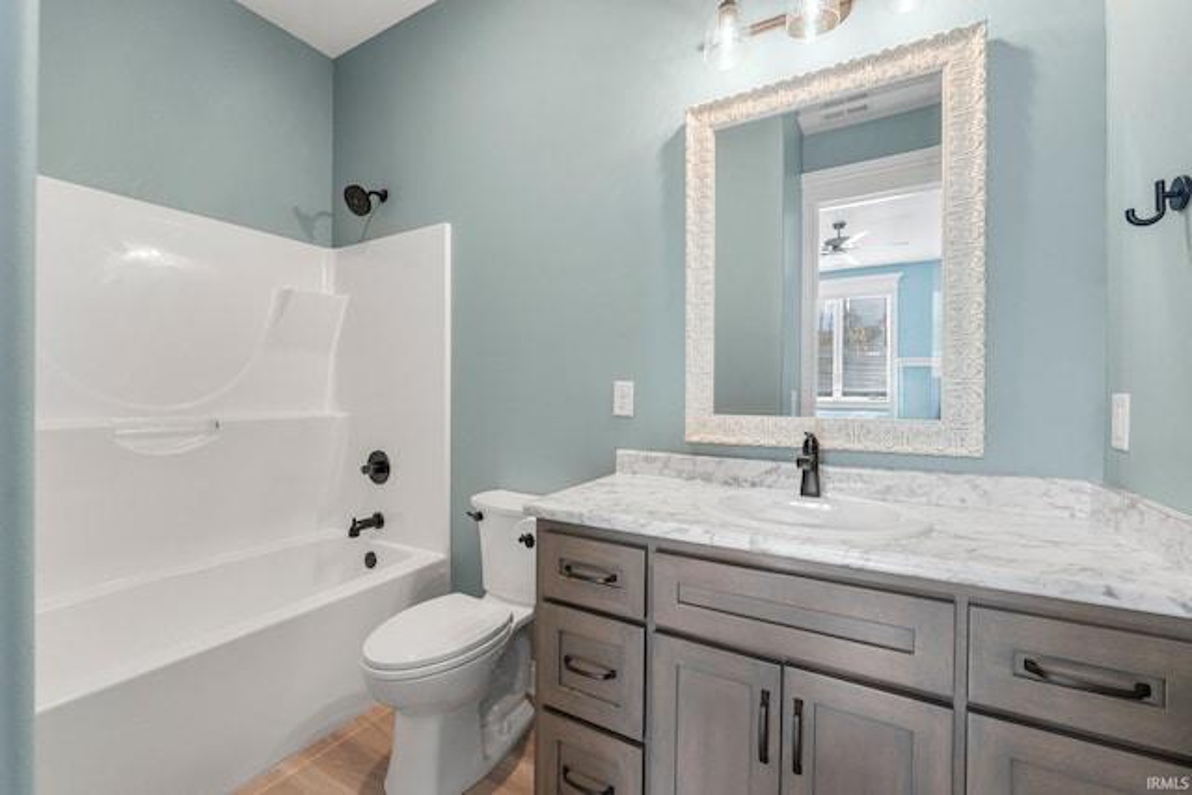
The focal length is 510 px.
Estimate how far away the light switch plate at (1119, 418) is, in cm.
111.1
